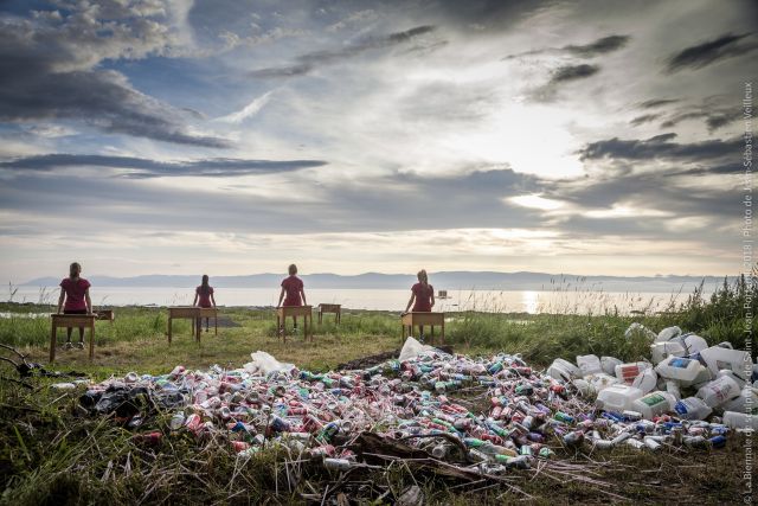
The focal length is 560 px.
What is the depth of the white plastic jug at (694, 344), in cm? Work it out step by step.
Endpoints: (684, 346), (705, 339)
Physical span ≈ 28.8 cm
Apparent span = sqrt((705 - 684)^2 + (346 - 339)^2) = 22 px
Depth = focal length * physical span / apparent span = 560 * 28.8 / 22 = 733.1 cm
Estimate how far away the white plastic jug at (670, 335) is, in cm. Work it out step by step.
Endpoints: (654, 341), (681, 329)
Physical span ≈ 42.1 cm
Apparent span = sqrt((681 - 654)^2 + (341 - 329)^2) = 30 px
Depth = focal length * physical span / apparent span = 560 * 42.1 / 30 = 785.9 cm
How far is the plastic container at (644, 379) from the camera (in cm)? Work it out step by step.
Endpoints: (653, 369), (636, 388)
Physical span ≈ 30.1 cm
Apparent span = sqrt((653 - 636)^2 + (388 - 369)^2) = 25 px
Depth = focal length * physical span / apparent span = 560 * 30.1 / 25 = 674.2 cm
